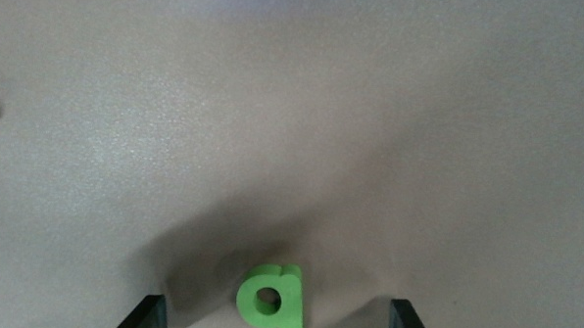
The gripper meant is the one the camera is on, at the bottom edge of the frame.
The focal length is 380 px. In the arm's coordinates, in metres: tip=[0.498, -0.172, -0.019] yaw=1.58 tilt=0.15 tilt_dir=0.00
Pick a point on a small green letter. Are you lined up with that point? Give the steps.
Small green letter: at (271, 301)
Going straight down, the gripper lands at: (278, 317)
Gap right in the image ≈ -0.001 m
Gap up in the image ≈ 0.016 m
Image right, in the arm's axes = (cos(yaw), sin(yaw)) = (cos(1.58), sin(1.58)) = (-0.009, 1.000)
Image up, in the arm's axes = (-sin(yaw), cos(yaw)) = (-1.000, -0.009)
Move = gap right × image right + gap up × image up = -0.001 × (-0.009, 1.000) + 0.016 × (-1.000, -0.009) = (-0.016, -0.001) m
New position = tip + move = (0.498, -0.172) + (-0.016, -0.001) = (0.482, -0.173) m
Distance to move = √((-0.016)² + (-0.001)²) = 0.016 m
Lined up (within 0.02 m)? 0.016 < 0.02, so yes
